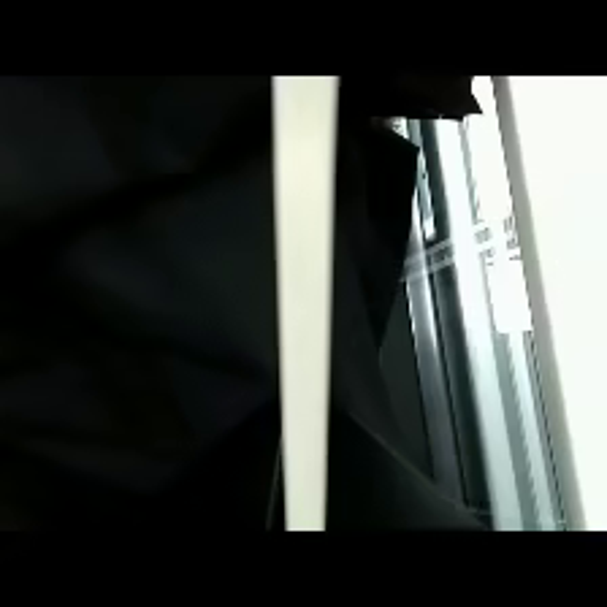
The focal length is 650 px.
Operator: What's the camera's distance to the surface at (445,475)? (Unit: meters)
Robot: Close to 0.312m.
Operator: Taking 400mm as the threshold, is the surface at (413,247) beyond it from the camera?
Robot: No.
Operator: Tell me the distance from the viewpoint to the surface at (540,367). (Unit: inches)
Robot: It's roughly 12.7in from the lens.
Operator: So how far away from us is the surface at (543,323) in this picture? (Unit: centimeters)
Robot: The depth is 32.6cm.
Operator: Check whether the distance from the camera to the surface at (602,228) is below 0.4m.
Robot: Yes.
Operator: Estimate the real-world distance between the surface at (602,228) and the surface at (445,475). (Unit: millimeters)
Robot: Close to 153mm.
